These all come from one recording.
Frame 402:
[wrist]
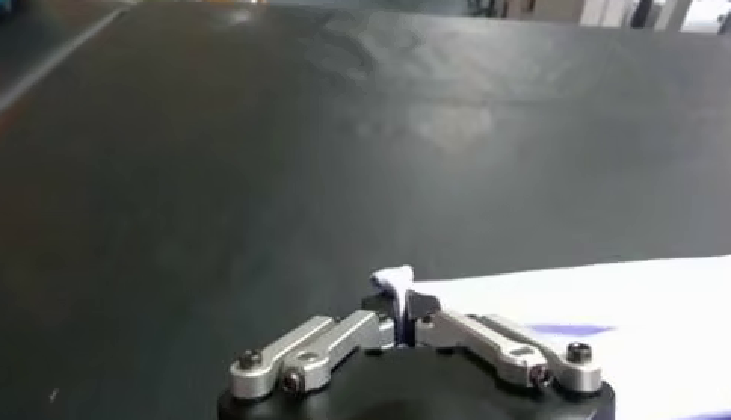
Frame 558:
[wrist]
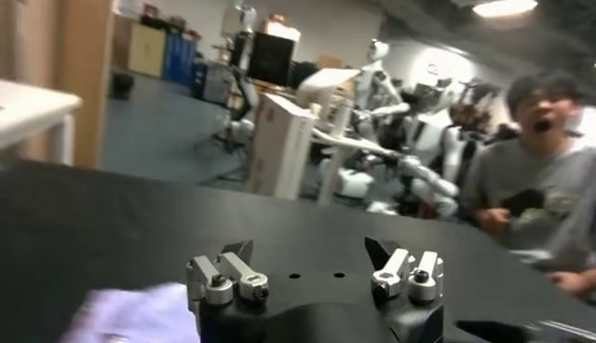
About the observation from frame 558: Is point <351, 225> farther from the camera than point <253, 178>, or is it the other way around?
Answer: That would be point <253, 178>.
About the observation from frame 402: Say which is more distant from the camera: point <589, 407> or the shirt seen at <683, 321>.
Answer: That would be the shirt seen at <683, 321>.
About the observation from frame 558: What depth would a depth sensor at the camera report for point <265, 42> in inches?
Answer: Looks like 83.4 in.
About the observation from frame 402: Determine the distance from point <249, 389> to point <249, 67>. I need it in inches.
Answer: Approximately 12.8 in.
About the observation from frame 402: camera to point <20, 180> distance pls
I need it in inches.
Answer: Close to 11.7 in.
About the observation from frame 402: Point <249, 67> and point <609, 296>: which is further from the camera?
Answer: Farther: point <249, 67>
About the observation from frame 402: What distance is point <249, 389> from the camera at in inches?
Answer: Somewhere near 6.1 in.
